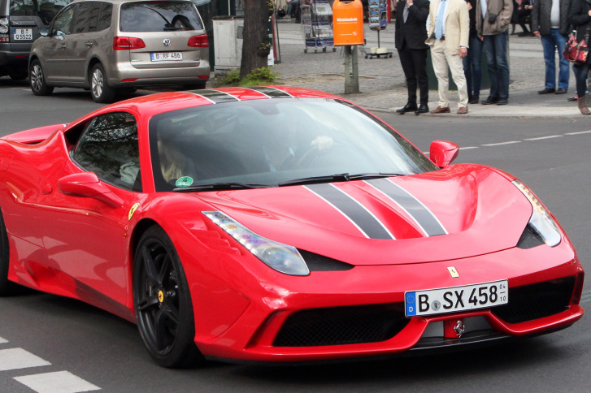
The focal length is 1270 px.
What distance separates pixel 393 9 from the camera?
4037cm

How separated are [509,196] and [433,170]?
552mm

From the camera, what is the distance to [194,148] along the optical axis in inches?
251

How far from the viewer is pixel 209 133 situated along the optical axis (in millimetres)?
6434

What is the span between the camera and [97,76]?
71.7ft

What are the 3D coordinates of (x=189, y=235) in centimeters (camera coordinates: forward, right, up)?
(564, -47, -18)

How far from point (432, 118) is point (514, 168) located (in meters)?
5.33

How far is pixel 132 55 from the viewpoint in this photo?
2129cm

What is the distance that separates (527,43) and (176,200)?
25960 mm

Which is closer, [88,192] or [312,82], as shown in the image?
[88,192]

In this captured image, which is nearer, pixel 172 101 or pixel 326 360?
pixel 326 360

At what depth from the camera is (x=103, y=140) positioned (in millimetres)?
6969

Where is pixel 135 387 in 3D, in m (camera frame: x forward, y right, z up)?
(5.63, -0.71, -0.85)

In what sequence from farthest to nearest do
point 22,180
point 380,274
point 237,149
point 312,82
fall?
point 312,82, point 22,180, point 237,149, point 380,274

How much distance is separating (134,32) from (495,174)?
51.1 ft

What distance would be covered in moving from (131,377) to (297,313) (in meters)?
0.98

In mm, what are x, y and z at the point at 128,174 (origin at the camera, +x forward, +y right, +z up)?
(6516, -860, 115)

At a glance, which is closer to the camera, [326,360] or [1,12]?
[326,360]

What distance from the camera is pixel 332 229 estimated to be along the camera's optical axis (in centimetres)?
554

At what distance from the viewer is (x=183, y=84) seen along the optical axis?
905 inches

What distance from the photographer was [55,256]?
7.05m

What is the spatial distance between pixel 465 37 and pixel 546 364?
40.1ft

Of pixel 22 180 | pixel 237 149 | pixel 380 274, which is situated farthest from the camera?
pixel 22 180
